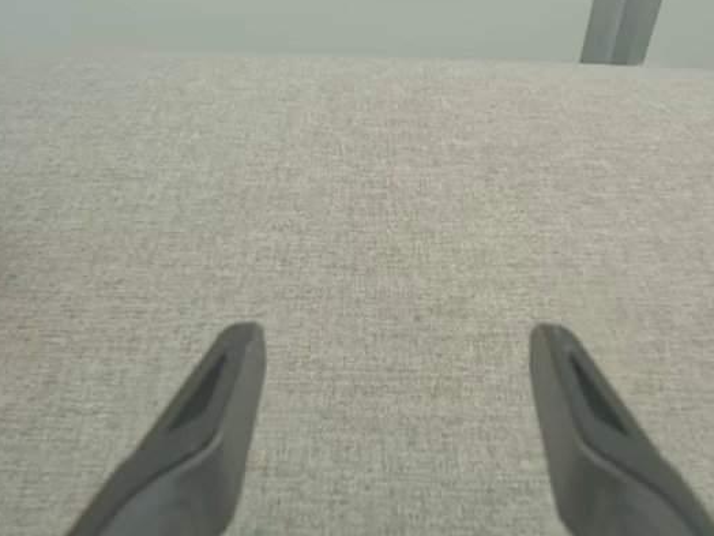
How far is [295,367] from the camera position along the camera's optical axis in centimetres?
16.7

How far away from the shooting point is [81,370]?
0.17m

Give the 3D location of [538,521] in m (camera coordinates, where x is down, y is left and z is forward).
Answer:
(0.053, -0.038, 0.135)

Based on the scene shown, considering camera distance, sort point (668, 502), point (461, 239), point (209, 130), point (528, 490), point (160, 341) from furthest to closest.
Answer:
1. point (209, 130)
2. point (461, 239)
3. point (160, 341)
4. point (528, 490)
5. point (668, 502)

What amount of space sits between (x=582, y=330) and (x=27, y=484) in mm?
140

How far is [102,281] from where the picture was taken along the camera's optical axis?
19.3 centimetres

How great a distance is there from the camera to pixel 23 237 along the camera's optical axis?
0.686ft

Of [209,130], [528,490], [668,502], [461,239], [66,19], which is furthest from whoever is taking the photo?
[66,19]

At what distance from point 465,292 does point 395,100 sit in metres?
0.13

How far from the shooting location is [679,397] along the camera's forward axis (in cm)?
16.0

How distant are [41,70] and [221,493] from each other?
0.29m

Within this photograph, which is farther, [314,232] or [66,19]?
[66,19]

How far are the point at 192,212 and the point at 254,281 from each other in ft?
0.14

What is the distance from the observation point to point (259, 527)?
0.443 feet

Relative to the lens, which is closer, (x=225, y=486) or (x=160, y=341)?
(x=225, y=486)

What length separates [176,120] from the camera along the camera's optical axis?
10.76 inches

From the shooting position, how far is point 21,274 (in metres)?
0.20

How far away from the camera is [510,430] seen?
0.15 metres

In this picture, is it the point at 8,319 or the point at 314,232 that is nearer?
the point at 8,319

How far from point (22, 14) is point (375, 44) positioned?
13.10 inches

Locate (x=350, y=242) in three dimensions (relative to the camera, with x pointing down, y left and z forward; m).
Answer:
(-0.008, 0.002, 0.206)

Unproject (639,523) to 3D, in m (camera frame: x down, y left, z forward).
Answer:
(0.027, -0.030, 0.068)
